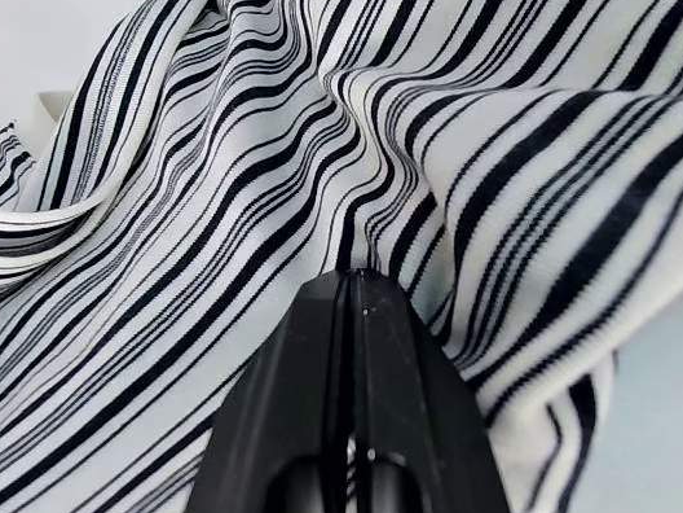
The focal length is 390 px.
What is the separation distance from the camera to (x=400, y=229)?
9.1cm

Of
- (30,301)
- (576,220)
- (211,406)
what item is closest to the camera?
(576,220)

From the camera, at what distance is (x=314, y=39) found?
128 millimetres

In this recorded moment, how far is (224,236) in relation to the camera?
114 mm

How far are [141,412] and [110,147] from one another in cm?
10.2

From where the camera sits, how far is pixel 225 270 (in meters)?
0.110

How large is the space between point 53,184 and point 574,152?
0.176 metres

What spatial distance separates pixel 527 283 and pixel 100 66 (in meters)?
0.176

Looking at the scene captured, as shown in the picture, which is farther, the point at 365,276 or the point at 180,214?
the point at 180,214

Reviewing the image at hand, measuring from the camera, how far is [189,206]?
4.95 inches

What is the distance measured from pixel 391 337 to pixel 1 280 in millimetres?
148

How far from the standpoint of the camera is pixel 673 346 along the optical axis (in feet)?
0.288

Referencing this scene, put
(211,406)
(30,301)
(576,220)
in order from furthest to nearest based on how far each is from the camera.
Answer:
(30,301) → (211,406) → (576,220)

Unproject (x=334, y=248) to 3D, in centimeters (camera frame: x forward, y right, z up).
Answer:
(10.0, -0.2, 0.2)

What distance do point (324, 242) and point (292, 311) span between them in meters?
0.035

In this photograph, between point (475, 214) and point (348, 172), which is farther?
point (348, 172)

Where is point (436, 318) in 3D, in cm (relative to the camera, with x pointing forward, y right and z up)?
(7.9, 2.0, -1.3)

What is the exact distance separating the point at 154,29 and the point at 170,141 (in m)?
0.050

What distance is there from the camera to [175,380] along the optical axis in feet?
0.337

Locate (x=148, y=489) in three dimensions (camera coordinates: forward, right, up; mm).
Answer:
(90, -43, -52)

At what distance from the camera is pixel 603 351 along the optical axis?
0.183ft

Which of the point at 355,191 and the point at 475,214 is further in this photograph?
the point at 355,191

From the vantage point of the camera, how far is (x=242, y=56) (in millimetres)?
141
